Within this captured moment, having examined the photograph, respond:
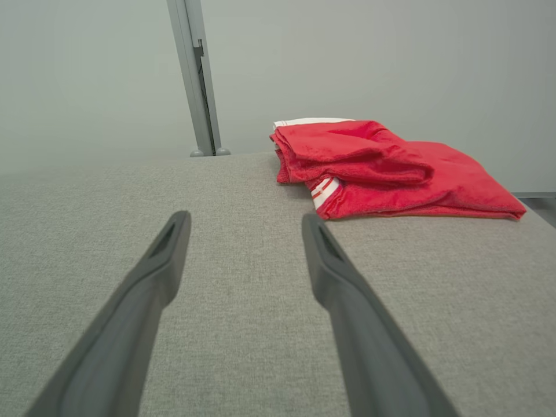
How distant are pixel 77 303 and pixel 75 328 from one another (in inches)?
0.93

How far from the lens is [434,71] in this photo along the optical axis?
26.22 inches

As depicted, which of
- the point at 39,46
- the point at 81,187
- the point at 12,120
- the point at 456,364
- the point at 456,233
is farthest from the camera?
the point at 12,120

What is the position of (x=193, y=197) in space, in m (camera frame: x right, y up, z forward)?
(-0.105, 0.013, 0.342)

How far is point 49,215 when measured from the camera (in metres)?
0.32

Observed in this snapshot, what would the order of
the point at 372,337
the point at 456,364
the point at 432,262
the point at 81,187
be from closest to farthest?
the point at 372,337
the point at 456,364
the point at 432,262
the point at 81,187

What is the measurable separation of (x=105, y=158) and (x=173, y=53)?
349 millimetres

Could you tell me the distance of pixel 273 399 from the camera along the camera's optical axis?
7.02 inches

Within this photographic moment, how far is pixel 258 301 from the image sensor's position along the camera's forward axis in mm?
228

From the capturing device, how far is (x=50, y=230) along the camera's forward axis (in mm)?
295

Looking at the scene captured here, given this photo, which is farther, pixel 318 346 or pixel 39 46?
pixel 39 46

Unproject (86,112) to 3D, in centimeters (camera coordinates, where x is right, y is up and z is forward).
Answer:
(-48.0, 24.3, 66.2)

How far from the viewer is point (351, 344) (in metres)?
0.07

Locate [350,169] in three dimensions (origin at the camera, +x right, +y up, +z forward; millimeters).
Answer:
(74, 40, 306)

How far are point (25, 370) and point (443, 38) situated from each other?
0.84 metres

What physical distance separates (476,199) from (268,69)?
19.93 inches

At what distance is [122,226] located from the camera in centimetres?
29.9

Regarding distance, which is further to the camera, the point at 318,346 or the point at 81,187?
the point at 81,187

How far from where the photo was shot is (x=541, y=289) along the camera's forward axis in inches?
9.78

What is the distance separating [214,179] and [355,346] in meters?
0.34

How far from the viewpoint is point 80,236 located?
0.29 metres

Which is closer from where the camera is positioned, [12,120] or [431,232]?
[431,232]

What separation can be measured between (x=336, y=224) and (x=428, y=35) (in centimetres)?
56.2
